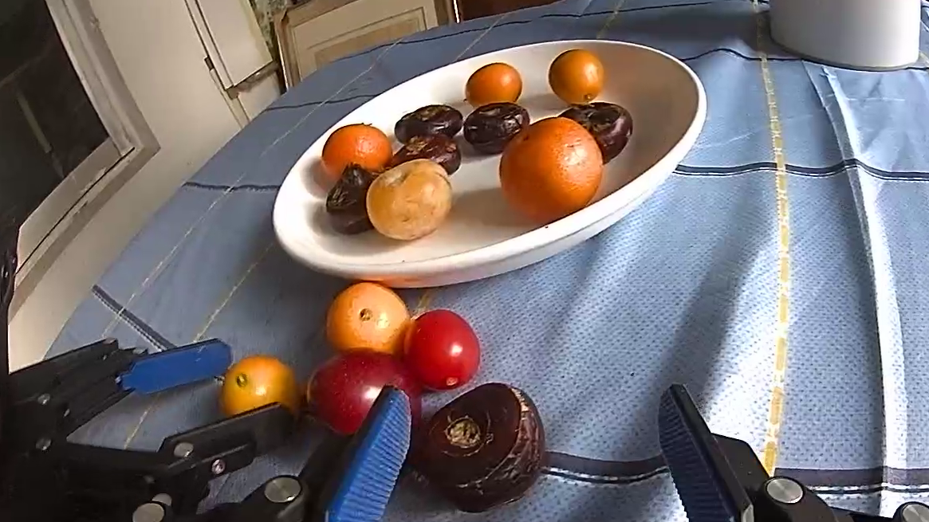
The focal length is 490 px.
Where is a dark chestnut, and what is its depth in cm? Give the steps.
Pixel: (490, 127)
Opposite edges: (472, 146), (514, 103)
Size in pixels = sqrt((514 - 472)^2 + (146 - 103)^2) = 60 px
Real size: about 3.7 cm
Depth = focal length * real size / size in pixels = 490 * 3.7 / 60 = 30.2 cm
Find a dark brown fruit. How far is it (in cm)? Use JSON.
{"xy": [482, 450], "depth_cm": 13.9}
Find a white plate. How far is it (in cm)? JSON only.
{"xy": [659, 91], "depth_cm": 27.7}
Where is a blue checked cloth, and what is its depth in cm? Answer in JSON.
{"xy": [907, 281], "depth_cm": 15.8}
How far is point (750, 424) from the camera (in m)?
0.14
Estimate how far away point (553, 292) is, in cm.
20.6
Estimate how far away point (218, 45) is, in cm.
114.2
